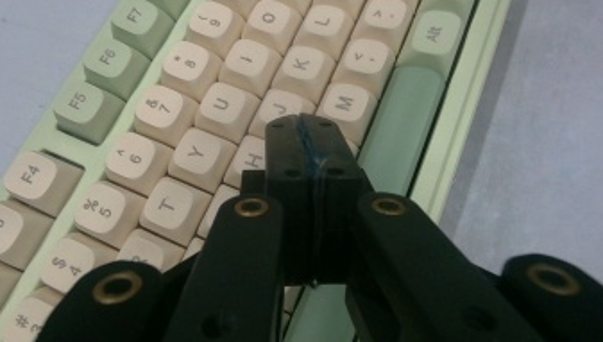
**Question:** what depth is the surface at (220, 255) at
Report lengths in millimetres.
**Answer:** 64mm

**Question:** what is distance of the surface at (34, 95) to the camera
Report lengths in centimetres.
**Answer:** 17.9cm

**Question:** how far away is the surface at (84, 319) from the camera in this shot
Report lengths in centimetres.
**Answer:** 5.3cm

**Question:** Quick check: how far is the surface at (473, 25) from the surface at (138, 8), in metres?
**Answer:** 0.121m

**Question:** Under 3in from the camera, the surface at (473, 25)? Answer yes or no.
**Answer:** no

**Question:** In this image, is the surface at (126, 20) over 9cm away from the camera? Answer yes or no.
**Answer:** yes

